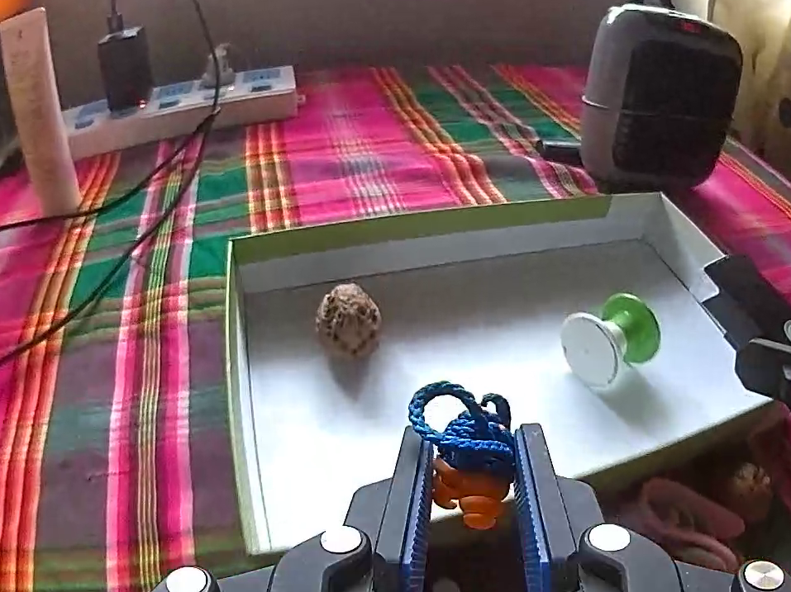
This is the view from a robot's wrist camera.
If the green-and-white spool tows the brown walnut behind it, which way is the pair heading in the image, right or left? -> right
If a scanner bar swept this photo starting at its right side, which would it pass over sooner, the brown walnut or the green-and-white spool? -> the green-and-white spool
